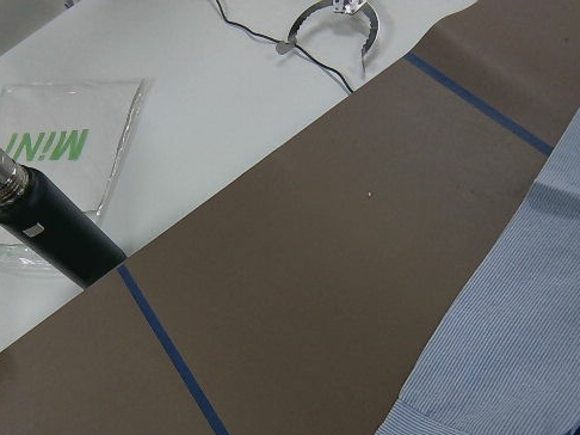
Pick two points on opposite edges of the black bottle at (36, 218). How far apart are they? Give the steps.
Real span ≈ 6.5 cm
Endpoints: (18, 238), (61, 193)
Apparent span = √((61 − 18)² + (238 − 193)²) = 62 px
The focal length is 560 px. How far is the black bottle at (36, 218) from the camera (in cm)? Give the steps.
Depth = focal length × real span ÷ apparent span = 560 × 6.5 ÷ 62 = 58.7 cm
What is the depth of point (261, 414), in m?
0.487
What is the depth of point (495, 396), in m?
0.439
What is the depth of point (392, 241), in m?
0.529
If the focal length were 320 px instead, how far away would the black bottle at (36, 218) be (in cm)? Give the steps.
Depth = focal length × real span ÷ apparent span = 320 × 6.5 ÷ 62 = 33.5 cm
